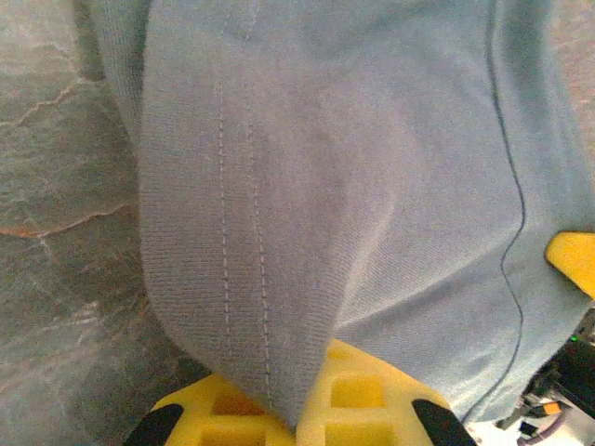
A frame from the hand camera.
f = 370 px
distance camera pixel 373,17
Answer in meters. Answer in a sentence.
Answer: The camera sees pixel 373,17 at a depth of 0.15 m.
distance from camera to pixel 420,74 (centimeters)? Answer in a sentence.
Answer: Along the camera's viewing axis, pixel 420,74 is 17 cm out.
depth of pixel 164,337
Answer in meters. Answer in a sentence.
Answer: The depth of pixel 164,337 is 0.13 m.
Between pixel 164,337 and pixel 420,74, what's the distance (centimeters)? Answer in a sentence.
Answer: Taking depth into account, pixel 164,337 and pixel 420,74 are 16 cm apart.
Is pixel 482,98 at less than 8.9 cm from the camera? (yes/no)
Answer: No.
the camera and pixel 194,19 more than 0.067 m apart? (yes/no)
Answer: Yes.
